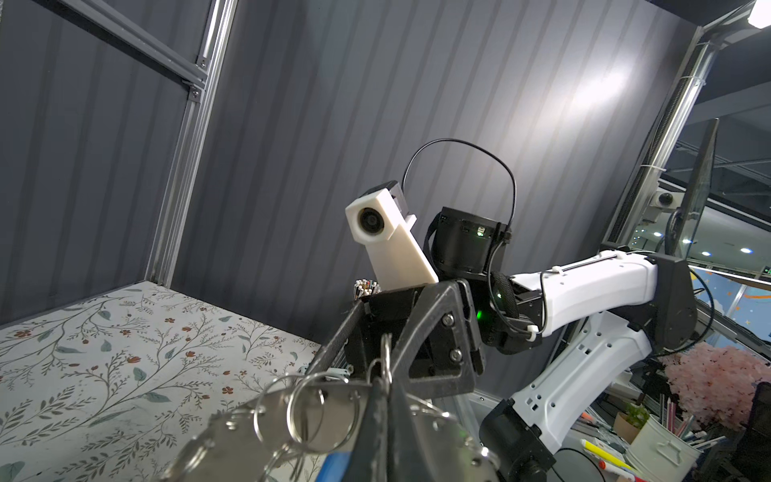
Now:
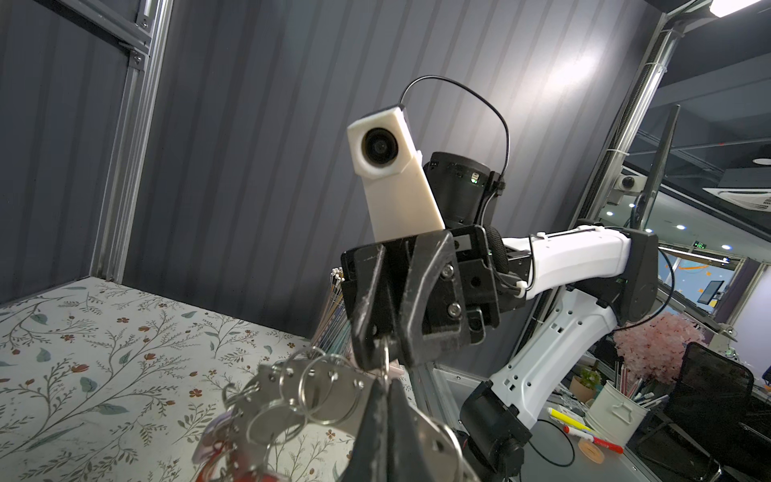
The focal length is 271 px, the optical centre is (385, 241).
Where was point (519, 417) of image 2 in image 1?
[542, 438]
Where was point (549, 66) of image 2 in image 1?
[575, 84]
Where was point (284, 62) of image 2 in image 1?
[318, 90]
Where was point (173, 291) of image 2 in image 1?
[213, 296]
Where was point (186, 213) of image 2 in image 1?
[227, 226]
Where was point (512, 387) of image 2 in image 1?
[535, 407]
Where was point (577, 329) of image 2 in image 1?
[606, 352]
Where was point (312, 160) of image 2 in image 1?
[340, 178]
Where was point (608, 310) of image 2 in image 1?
[641, 334]
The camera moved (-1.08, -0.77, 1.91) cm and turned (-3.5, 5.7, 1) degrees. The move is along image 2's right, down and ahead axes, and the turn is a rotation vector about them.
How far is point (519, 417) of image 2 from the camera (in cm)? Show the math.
Match in image 1: (542, 438)
Lens distortion: small, but non-square pixels can throw off triangulation
Depth by eye ≈ 37.0 cm
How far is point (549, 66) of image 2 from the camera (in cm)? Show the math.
Match in image 1: (575, 84)
Lens distortion: small, but non-square pixels can throw off triangulation
Depth by eye ≈ 61.5 cm
